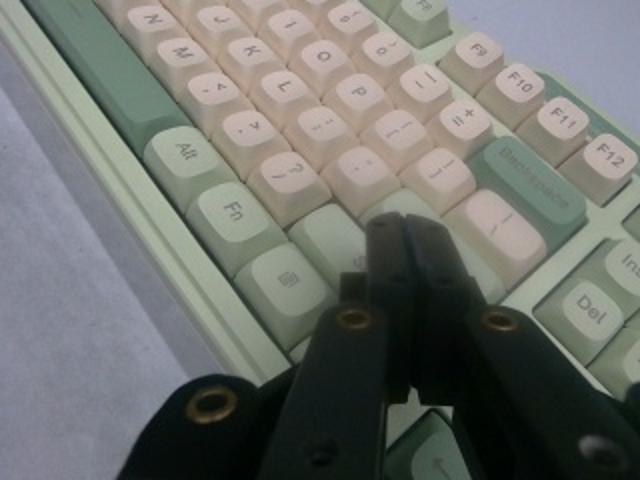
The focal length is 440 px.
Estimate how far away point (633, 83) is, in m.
0.230
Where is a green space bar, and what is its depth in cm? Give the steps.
Pixel: (139, 107)
Opposite edges: (81, 81), (127, 46)
Size in pixels = √((127 − 81)² + (81 − 46)²) = 58 px
True size ≈ 1.7 cm
Depth = focal length × true size / size in pixels = 440 × 1.7 / 58 = 12.9 cm
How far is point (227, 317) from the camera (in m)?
0.104
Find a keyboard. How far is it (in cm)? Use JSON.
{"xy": [269, 119], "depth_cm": 13.2}
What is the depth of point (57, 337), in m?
0.113
